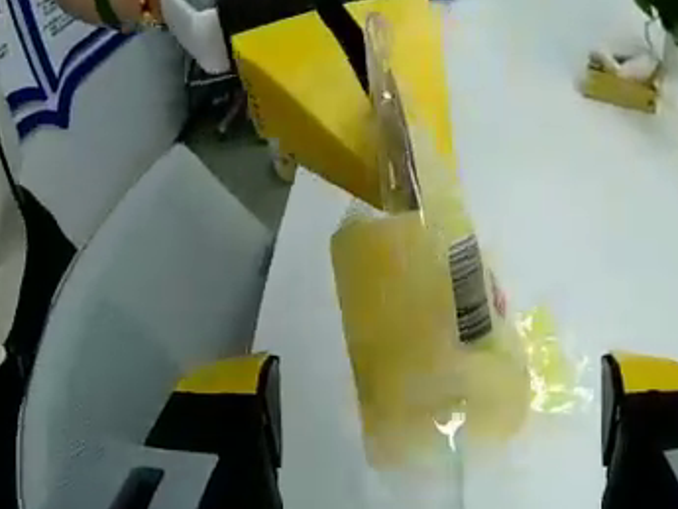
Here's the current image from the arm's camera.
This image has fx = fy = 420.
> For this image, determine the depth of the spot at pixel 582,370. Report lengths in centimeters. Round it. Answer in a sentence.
The distance from the camera to the spot at pixel 582,370 is 32 cm.
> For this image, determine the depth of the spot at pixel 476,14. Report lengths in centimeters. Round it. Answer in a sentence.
The distance from the camera to the spot at pixel 476,14 is 87 cm.
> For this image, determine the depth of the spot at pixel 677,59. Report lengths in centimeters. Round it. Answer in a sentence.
The distance from the camera to the spot at pixel 677,59 is 43 cm.
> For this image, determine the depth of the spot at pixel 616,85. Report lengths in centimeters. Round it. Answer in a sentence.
The distance from the camera to the spot at pixel 616,85 is 51 cm.
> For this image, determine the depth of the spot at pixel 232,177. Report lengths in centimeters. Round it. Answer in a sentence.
The distance from the camera to the spot at pixel 232,177 is 190 cm.
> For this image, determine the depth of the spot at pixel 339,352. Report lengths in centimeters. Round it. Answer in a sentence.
The distance from the camera to the spot at pixel 339,352 is 39 cm.
